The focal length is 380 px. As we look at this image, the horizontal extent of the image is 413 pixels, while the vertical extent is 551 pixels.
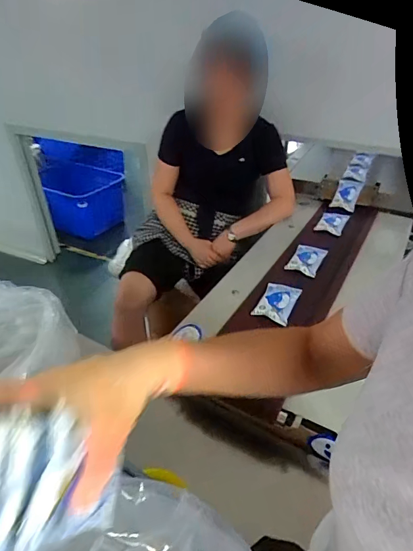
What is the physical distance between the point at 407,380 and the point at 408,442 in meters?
0.040

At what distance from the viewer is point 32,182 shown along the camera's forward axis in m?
2.598

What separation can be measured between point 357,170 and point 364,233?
375 mm

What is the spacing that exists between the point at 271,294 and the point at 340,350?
543 mm

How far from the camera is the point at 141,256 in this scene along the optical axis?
4.498 feet

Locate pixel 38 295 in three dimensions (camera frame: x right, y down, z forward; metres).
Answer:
(-0.429, 0.051, 0.956)

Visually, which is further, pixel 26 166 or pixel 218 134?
pixel 26 166

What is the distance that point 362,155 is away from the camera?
136.7 cm

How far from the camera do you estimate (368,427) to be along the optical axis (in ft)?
0.822

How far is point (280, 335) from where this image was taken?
1.318 ft

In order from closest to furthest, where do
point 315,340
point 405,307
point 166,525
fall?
1. point 405,307
2. point 166,525
3. point 315,340

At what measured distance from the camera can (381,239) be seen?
158.1 cm

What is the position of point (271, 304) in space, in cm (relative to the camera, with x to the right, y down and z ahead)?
(15.8, 6.9, 90.8)

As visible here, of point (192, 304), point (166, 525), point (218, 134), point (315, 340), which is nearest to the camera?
point (166, 525)

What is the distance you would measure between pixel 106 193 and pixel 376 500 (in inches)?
110.63

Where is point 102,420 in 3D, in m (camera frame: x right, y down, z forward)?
(-0.076, 0.106, 0.274)

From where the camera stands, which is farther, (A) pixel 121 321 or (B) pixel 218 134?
(A) pixel 121 321

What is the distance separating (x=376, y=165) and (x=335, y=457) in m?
1.186

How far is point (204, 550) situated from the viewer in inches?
12.06

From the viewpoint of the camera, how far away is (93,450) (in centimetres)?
26.4

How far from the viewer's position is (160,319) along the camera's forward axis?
1.453m

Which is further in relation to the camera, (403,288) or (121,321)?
(121,321)

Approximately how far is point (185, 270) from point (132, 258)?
0.701 feet
